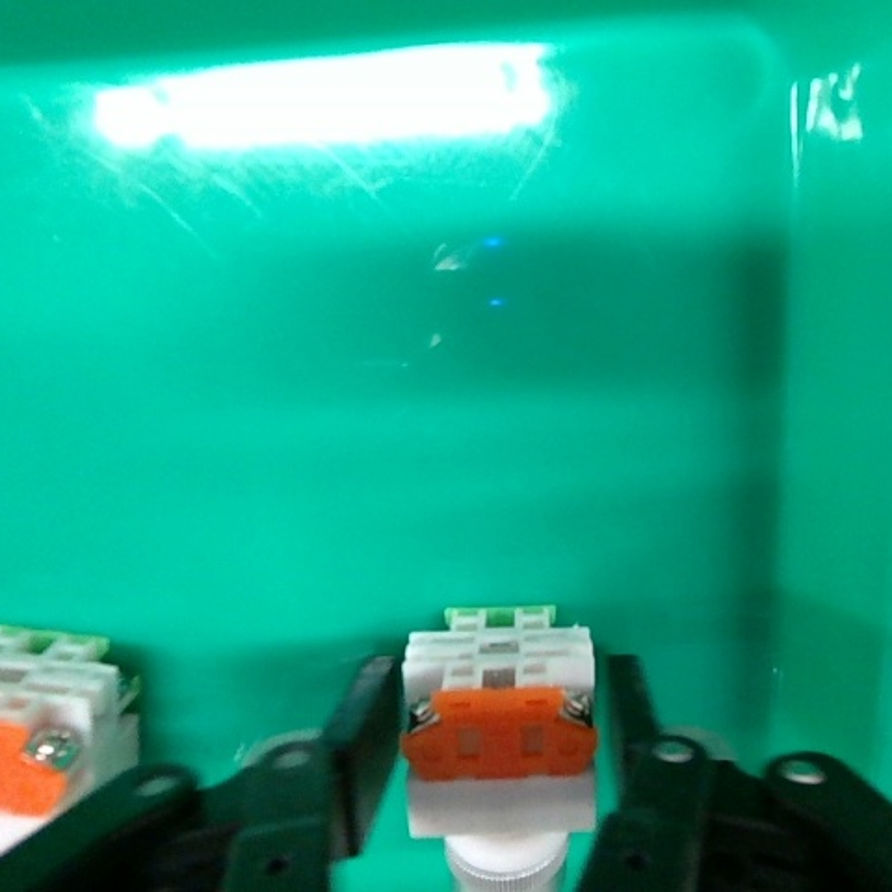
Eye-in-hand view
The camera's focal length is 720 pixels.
**Question:** Do you know how far the fingertips are from the orange block at (502, 733)?
[1] 18 mm [2] 33 mm
**Answer:** [2] 33 mm

